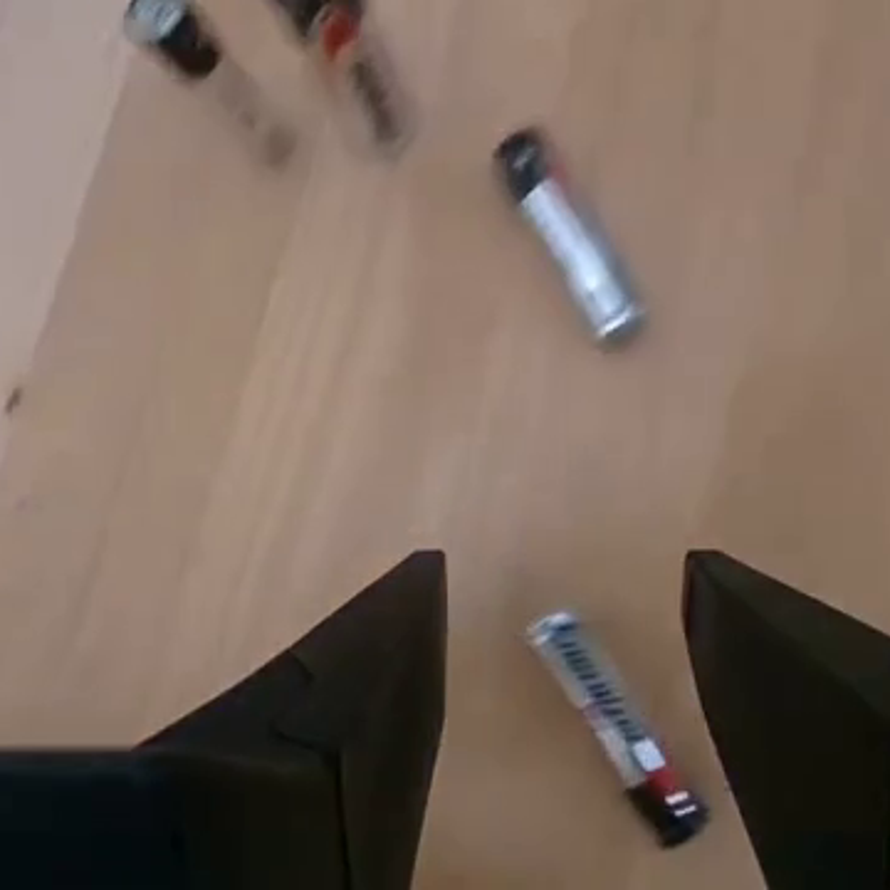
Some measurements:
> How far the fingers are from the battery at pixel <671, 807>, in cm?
My estimate: 5.5 cm.
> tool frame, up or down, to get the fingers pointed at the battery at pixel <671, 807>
It's down in the gripper's frame.
